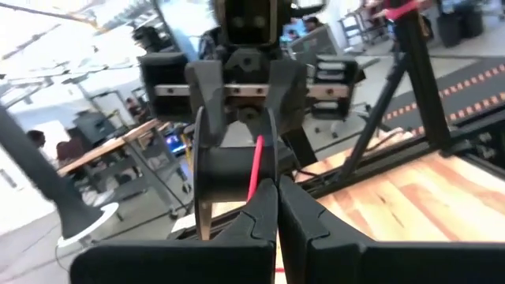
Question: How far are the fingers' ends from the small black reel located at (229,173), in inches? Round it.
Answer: 1

